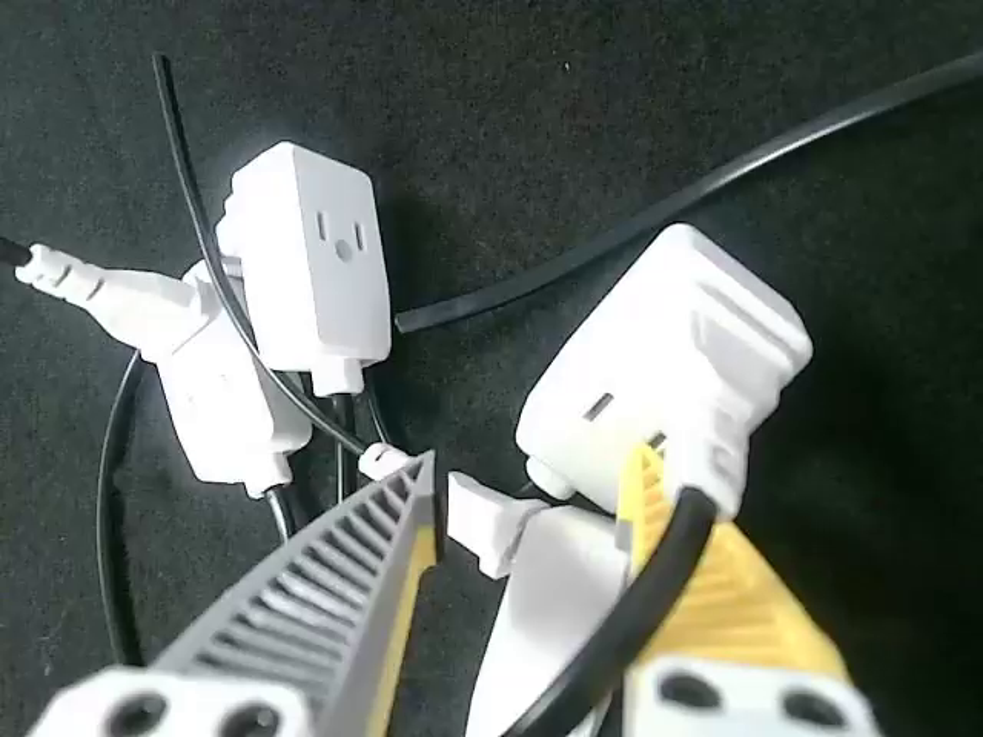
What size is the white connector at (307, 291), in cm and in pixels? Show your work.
Actual span ~ 5.6 cm
Opposite edges: (284, 143), (324, 395)
Span in pixels = sqrt((324 - 284)**2 + (395 - 143)**2) = 255 px
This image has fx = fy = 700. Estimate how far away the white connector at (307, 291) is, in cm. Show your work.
Distance = focal length * actual span / span in pixels = 700 * 5.6 / 255 = 15.4 cm
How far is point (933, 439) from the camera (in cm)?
12.5
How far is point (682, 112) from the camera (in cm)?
15.7
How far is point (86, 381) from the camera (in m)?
0.229
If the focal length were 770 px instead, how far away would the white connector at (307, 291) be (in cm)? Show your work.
Distance = focal length * actual span / span in pixels = 770 * 5.6 / 255 = 16.9 cm
